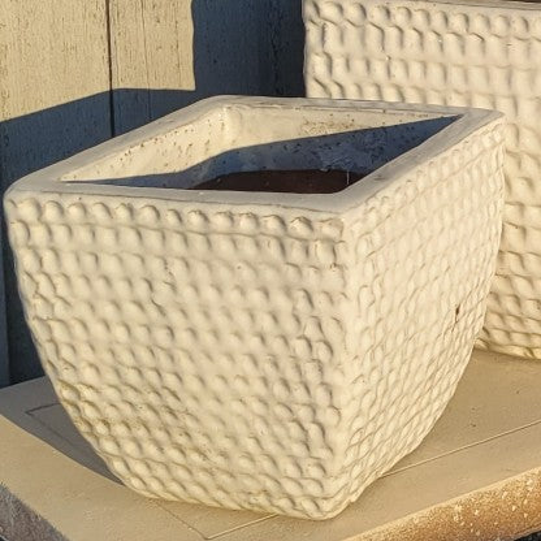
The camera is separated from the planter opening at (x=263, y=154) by 5ft.
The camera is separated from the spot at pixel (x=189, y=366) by 5ft.
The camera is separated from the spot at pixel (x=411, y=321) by 5ft.
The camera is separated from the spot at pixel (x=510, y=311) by 6ft.
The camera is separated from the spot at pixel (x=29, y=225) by 5ft.
